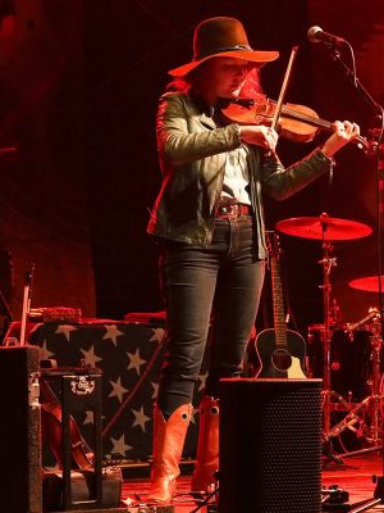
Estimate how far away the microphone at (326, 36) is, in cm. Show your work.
Edge pixels: (310, 26), (346, 44)
Real size across the line of sight ≈ 13.9 cm
Size in pixels = √((346 − 310)² + (44 − 26)²) = 40 px
Focal length ≈ 1170 px
Distance = focal length × real size ÷ size in pixels = 1170 × 13.9 ÷ 40 = 406.6 cm
